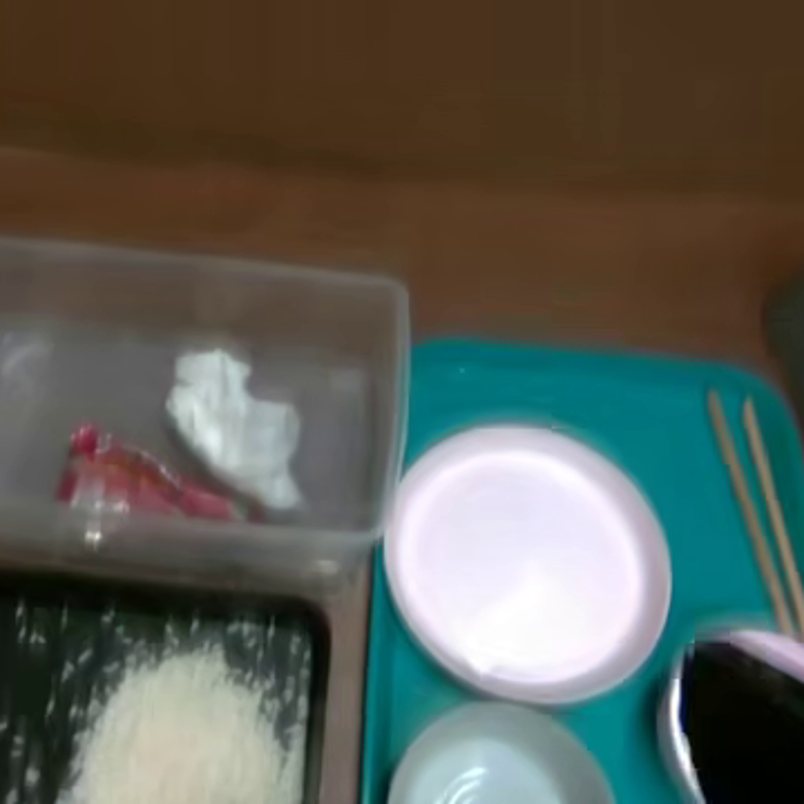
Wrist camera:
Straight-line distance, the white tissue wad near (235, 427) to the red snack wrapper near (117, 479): 3.3 inches.
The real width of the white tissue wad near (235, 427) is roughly 2.2 inches.
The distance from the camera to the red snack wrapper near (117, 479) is 18.4 inches.
